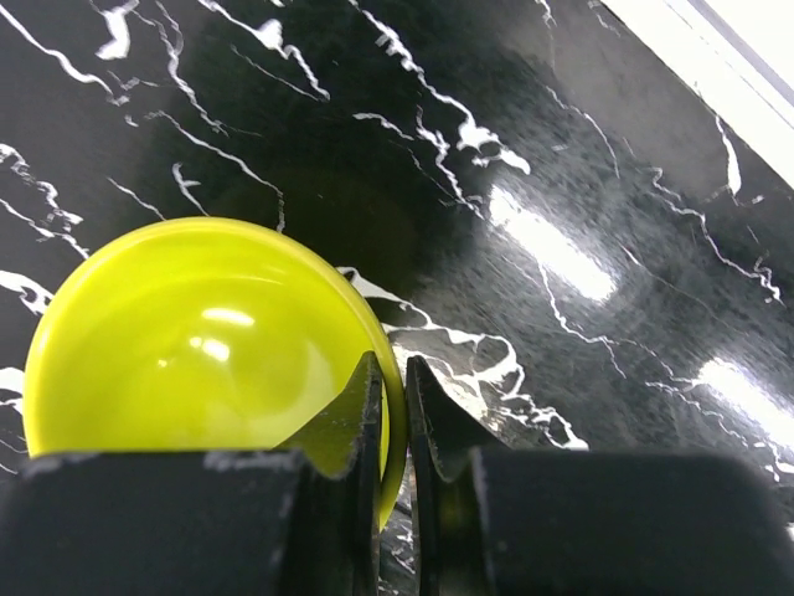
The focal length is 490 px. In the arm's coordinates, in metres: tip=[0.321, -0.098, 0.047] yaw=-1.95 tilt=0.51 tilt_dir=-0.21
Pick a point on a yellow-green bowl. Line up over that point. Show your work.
Yellow-green bowl: pixel (205, 334)
Spot straight below the gripper: (396, 366)
Error right in the picture ≈ -0.063 m
Error up in the picture ≈ 0.006 m
Picture right, in the arm's axes = (cos(yaw), sin(yaw)) = (cos(-1.95), sin(-1.95)) = (-0.370, -0.929)
Picture up, in the arm's axes = (-sin(yaw), cos(yaw)) = (0.929, -0.370)
Move = error right · picture right + error up · picture up = -0.063 · (-0.370, -0.929) + 0.006 · (0.929, -0.370) = (0.029, 0.056) m
Goal = tip + move = (0.321, -0.098) + (0.029, 0.056) = (0.350, -0.042) m
Distance to move = √(0.029² + 0.056²) = 0.063 m
Already lined up (within 0.02 m)? 0.063 ≥ 0.02, so no
